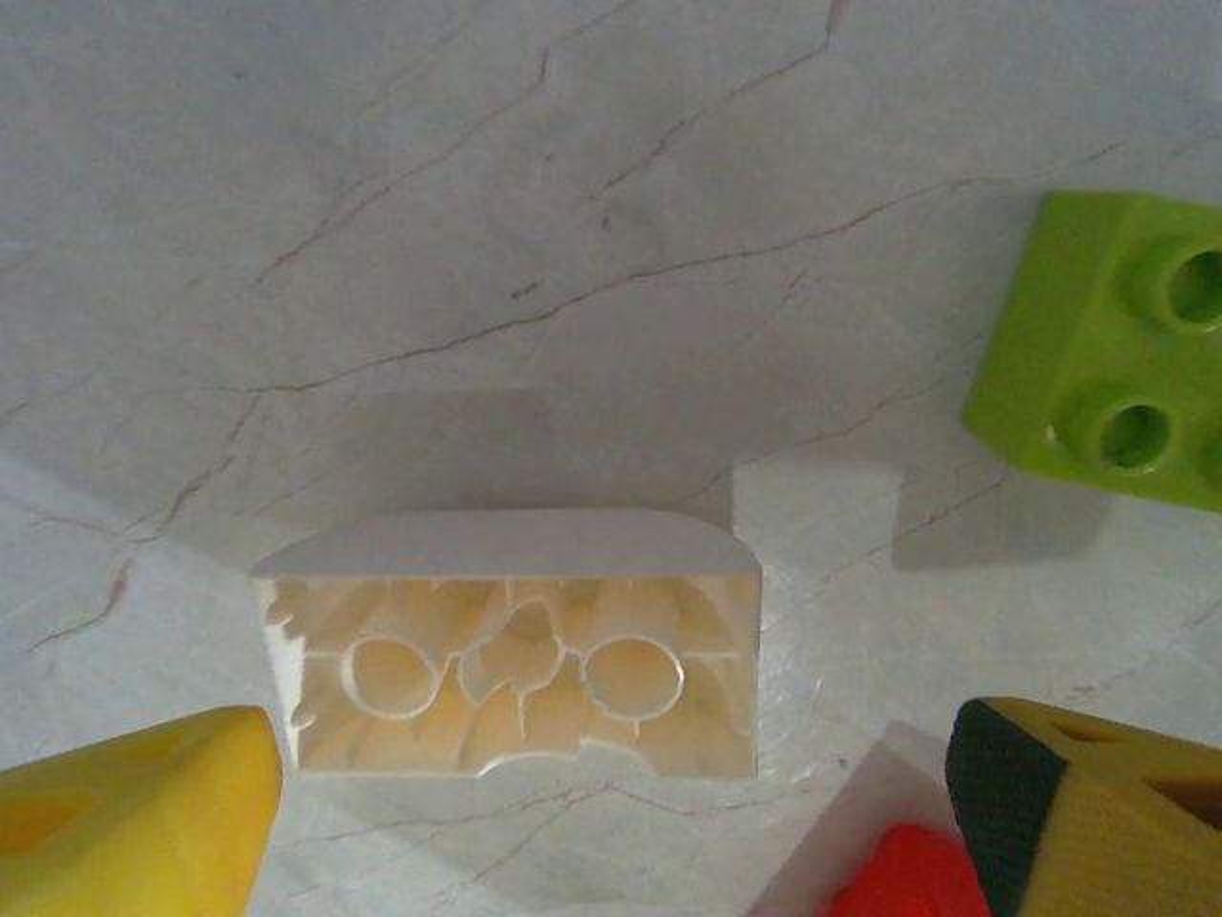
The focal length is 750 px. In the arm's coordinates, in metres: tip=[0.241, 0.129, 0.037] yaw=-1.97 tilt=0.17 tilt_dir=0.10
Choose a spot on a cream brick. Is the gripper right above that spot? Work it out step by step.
Cream brick: pixel (512, 644)
Spot straight below the gripper: (617, 716)
Error right in the picture ~ -0.014 m
Error up in the picture ~ 0.007 m
Picture right, in the arm's axes = (cos(yaw), sin(yaw)) = (cos(-1.97), sin(-1.97)) = (-0.389, -0.921)
Picture up, in the arm's axes = (-sin(yaw), cos(yaw)) = (0.921, -0.389)
Move = error right * picture right + error up * picture up = -0.014 * (-0.389, -0.921) + 0.007 * (0.921, -0.389) = (0.012, 0.010) m
Goal = tip + move = (0.241, 0.129) + (0.012, 0.010) = (0.253, 0.139) m
Length of the move = sqrt(0.012**2 + 0.010**2) = 0.016 m
Lined up (within 0.02 m)? 0.016 < 0.02, so yes
